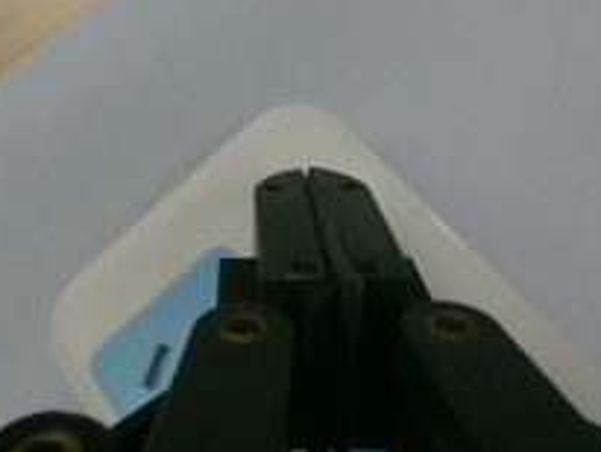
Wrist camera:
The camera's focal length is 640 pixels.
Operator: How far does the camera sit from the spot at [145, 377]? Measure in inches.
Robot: Estimated at 4.6 inches.
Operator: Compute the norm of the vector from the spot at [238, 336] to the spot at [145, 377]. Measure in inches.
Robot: I'd say 2.0 inches.
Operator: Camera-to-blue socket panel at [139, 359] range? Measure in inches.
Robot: It's about 4.6 inches away.
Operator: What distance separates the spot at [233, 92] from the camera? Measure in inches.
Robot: Depth: 6.4 inches.
